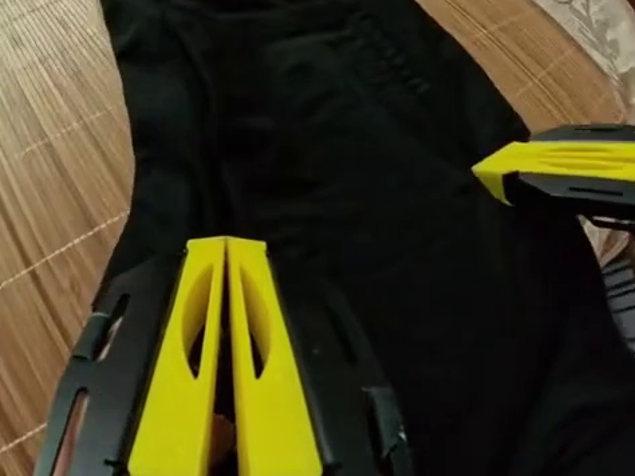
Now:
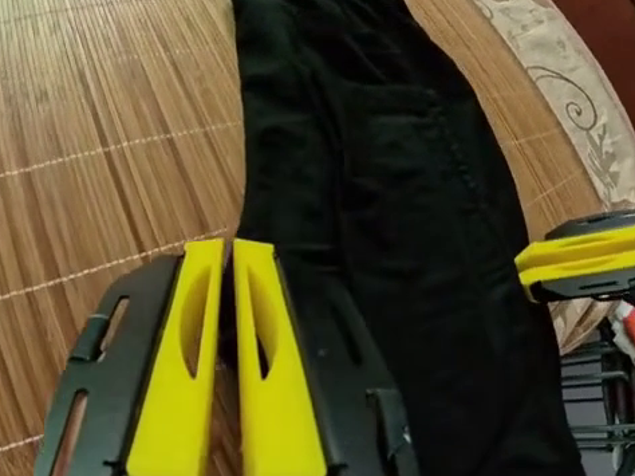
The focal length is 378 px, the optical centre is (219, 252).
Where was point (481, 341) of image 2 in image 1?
[474, 274]
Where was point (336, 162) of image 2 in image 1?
[229, 109]
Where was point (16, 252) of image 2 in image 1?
out of view
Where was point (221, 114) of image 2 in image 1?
[97, 101]
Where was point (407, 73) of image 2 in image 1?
out of view
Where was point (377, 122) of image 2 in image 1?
[276, 51]
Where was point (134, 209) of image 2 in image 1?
[15, 227]
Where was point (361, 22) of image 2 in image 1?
out of view
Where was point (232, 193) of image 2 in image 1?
[114, 180]
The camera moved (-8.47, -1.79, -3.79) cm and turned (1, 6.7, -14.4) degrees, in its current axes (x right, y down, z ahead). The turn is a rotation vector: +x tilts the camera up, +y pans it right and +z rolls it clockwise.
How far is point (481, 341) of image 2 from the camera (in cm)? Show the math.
In image 1: (474, 274)
Lens distortion: too large to triangulate
Depth by eye ≈ 25.0 cm
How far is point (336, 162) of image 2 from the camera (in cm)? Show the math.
In image 1: (229, 109)
Lens distortion: small
Corrected for the turn = (229, 109) rotated by (-1, -6.7, 14.4) degrees = (219, 118)
Disparity in x = 219 - 336 = -117 px
Pixels from centre = 219 - 219 = 0 px
Depth = (focal length * move right - pixels from centre * move ahead) / disparity = (378 * (-8.47) - 0 * (-3.79)) / (-117) = (-3201.66 - 0) / (-117) = -3201.66 / (-117) = 27.4 cm
